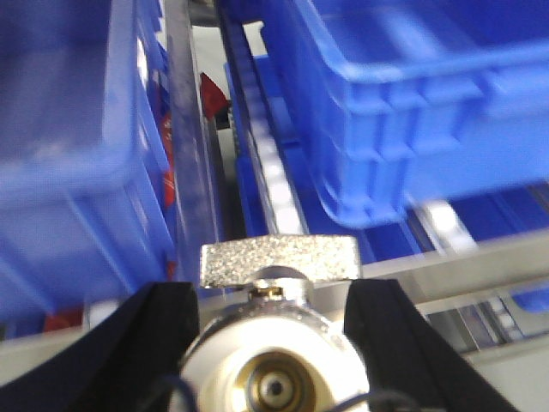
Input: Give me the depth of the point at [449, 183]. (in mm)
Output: 401 mm or so.
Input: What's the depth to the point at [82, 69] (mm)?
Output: 579 mm.
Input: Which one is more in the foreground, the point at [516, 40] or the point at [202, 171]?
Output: The point at [202, 171], it seems.
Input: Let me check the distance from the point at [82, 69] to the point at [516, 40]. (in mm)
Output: I'd say 593 mm.
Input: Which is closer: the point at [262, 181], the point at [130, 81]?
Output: the point at [130, 81]
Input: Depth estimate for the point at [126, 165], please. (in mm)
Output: The depth is 242 mm.
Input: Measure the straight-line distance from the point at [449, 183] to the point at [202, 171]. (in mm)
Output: Just about 243 mm.
